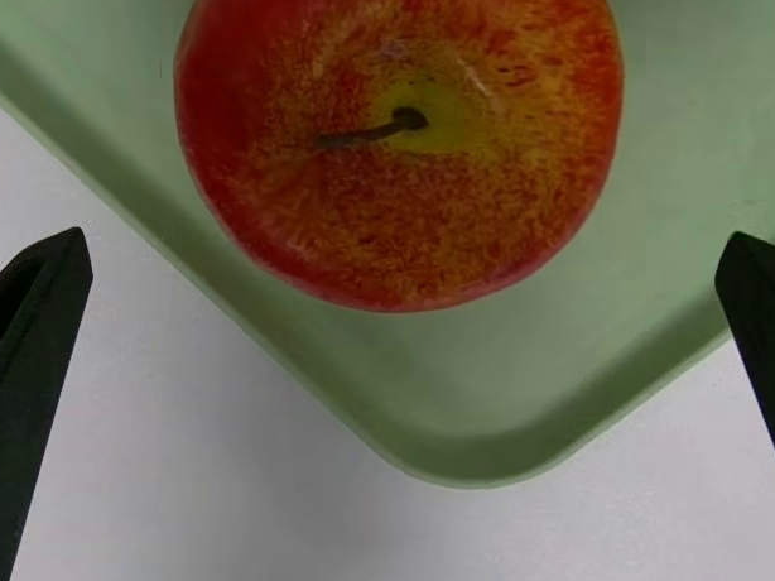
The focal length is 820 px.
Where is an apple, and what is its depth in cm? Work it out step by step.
Location: (399, 67)
Opposite edges: (176, 90), (621, 90)
Size in the image = 621 − 176 = 445 px
Real size ≈ 7.1 cm
Distance = focal length × real size ÷ size in the image = 820 × 7.1 ÷ 445 = 13.1 cm
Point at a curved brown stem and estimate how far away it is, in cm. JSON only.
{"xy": [409, 118], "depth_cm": 13.2}
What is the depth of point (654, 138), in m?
0.191
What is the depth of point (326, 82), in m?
0.123
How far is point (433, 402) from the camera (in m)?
0.221
